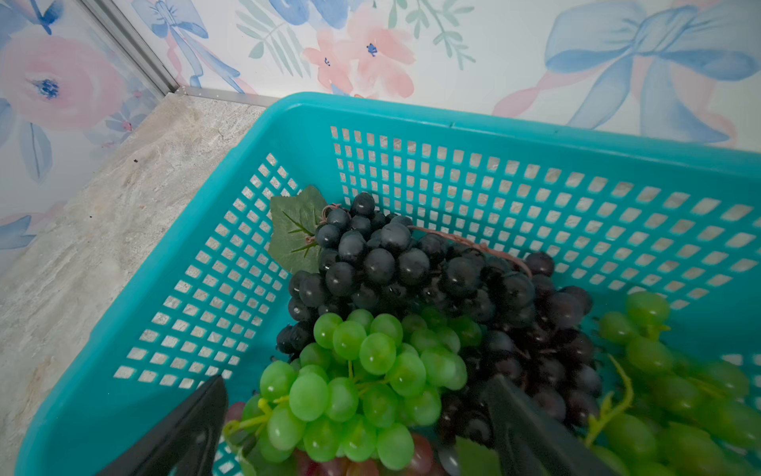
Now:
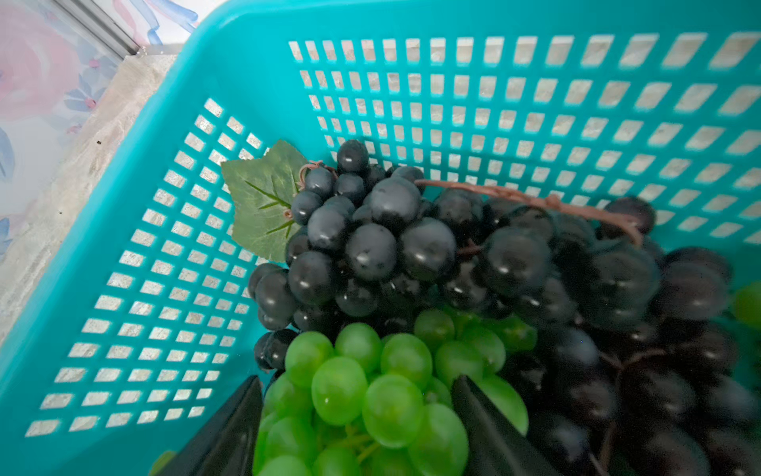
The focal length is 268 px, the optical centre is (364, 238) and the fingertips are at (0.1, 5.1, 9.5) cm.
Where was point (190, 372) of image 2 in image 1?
[220, 354]
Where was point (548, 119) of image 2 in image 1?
[490, 198]
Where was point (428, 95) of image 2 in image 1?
[419, 172]
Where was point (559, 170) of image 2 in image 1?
[499, 230]
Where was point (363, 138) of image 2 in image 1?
[371, 191]
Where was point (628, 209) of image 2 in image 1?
[538, 259]
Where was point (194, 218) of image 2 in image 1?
[245, 234]
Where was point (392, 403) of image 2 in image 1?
[378, 347]
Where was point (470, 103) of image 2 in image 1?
[444, 182]
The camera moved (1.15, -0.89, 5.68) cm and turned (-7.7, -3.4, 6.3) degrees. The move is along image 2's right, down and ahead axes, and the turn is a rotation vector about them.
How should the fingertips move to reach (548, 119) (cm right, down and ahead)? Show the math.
In image 1: (490, 198)
Lens distortion: small
Corrected for the turn = (490, 198) rotated by (7.7, 3.4, -6.3) degrees = (507, 143)
Parallax in x = 507 − 548 = -41 px
Pixels from centre = 507 − 364 = 143 px
Depth = (focal length × move right − pixels from centre × move ahead) ÷ parallax = (268 × 1.15 − 143 × 5.68) ÷ (-41) = (308.2 − 812.24) ÷ (-41) = -504.04 ÷ (-41) = 12.3 cm
Right of the camera ≈ 8.5 cm
Down from the camera ≈ -5.1 cm
Offset = (right, down, depth) − fingertips = (8.5, -5.1, 12.3) − (0.1, 5.1, 9.5) = (8.4, -10.2, 2.8) cm
Between the fingers? no
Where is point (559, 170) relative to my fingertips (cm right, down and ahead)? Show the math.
In image 1: (499, 230)
Lens distortion: small
Corrected for the turn = (499, 230) rotated by (7.7, 3.4, -6.3) degrees = (518, 176)
Parallax in x = 518 − 559 = -41 px
Pixels from centre = 518 − 364 = 154 px
Depth = (focal length × move right − pixels from centre × move ahead) ÷ parallax = (268 × 1.15 − 154 × 5.68) ÷ (-41) = (308.2 − 874.72) ÷ (-41) = -566.52 ÷ (-41) = 13.8 cm
Right of the camera ≈ 10.1 cm
Down from the camera ≈ -3.3 cm
Offset = (right, down, depth) − fingertips = (10.1, -3.3, 13.8) − (0.1, 5.1, 9.5) = (10.0, -8.4, 4.3) cm
Between the fingers? no
